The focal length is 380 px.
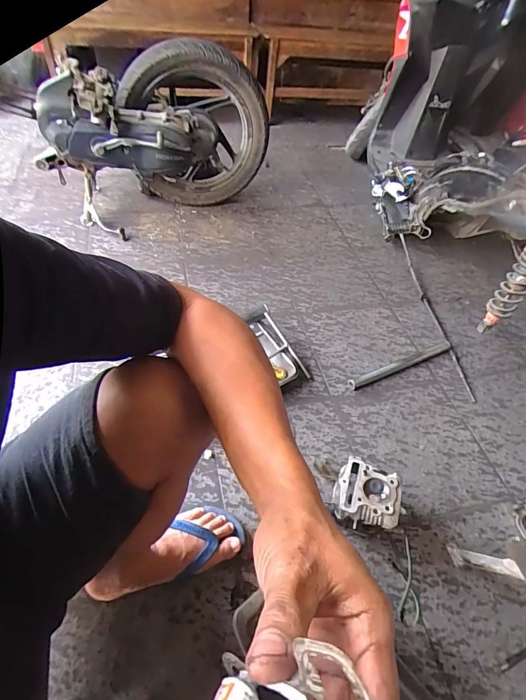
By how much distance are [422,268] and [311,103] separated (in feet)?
4.462

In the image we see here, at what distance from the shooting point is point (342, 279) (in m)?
1.217

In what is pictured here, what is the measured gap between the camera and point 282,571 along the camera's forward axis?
206 mm

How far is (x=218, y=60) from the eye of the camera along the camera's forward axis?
42.69 inches

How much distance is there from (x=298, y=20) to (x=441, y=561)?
243.7 cm

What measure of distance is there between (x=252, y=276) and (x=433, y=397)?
0.624 m

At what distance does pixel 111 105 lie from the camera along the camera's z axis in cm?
99.6

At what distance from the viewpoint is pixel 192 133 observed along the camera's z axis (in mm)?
1152

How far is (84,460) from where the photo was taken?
344 millimetres

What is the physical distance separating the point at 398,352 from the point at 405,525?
453mm

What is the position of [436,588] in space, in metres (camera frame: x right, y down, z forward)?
(0.306, 0.420, 0.673)

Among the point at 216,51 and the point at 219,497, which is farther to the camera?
the point at 216,51

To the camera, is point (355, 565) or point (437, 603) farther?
point (437, 603)

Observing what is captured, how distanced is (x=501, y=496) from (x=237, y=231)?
3.546 ft

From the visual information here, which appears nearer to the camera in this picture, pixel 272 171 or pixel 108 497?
pixel 108 497

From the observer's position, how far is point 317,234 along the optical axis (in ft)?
4.556

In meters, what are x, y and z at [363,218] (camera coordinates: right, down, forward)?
(0.386, -0.507, 1.476)

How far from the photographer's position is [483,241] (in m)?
1.384

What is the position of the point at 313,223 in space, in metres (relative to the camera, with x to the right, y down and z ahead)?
(0.191, -0.477, 1.443)

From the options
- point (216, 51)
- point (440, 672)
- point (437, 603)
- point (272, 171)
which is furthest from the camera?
point (272, 171)

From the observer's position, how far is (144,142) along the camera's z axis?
41.52 inches

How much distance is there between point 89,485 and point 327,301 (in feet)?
3.005

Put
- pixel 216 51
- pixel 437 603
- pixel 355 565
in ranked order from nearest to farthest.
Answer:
pixel 355 565 < pixel 437 603 < pixel 216 51
